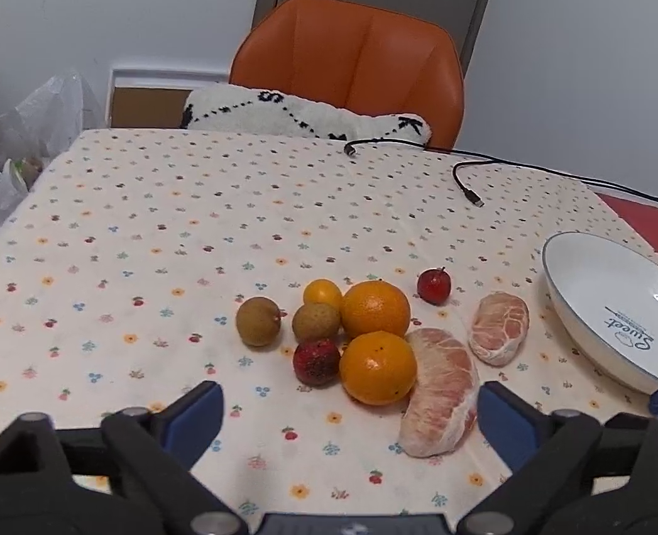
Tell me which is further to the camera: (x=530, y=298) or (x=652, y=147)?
(x=652, y=147)

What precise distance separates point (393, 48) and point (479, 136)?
0.925m

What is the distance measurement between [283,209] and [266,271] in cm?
9.5

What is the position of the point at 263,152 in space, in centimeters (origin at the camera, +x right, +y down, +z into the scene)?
(-7.2, -12.4, 49.4)

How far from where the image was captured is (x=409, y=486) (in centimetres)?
20.5

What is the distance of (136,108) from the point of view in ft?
4.896

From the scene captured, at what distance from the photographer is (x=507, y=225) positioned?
0.472 meters

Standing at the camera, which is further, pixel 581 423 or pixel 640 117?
pixel 640 117

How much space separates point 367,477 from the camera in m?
0.206

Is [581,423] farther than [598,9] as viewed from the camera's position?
No

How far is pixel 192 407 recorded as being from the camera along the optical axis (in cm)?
12.1

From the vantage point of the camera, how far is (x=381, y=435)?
22.9 cm

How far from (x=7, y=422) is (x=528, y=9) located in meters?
1.800

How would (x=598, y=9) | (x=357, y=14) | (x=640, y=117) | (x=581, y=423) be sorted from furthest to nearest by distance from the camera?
(x=598, y=9)
(x=640, y=117)
(x=357, y=14)
(x=581, y=423)

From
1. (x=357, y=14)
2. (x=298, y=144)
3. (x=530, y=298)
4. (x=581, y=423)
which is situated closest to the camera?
(x=581, y=423)

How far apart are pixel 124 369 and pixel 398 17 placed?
0.960 meters

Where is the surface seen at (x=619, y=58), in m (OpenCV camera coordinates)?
(0.813, -0.601, 1.044)

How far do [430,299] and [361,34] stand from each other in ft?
2.597

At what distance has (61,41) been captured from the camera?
1353 millimetres

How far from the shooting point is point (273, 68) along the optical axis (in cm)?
90.2

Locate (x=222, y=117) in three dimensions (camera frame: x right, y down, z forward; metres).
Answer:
(-0.202, -0.280, 0.830)

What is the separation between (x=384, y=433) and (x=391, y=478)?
0.028 meters

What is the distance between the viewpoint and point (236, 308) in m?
0.288
